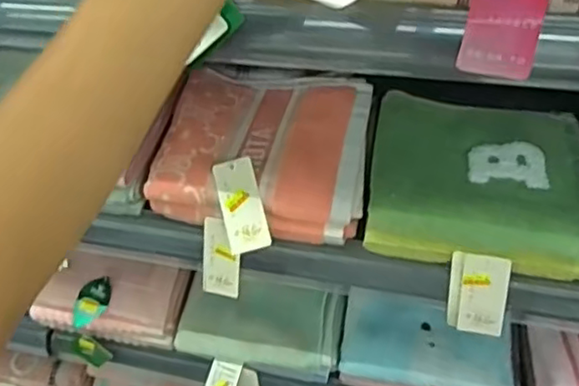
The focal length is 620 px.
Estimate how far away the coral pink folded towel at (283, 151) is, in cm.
60.0
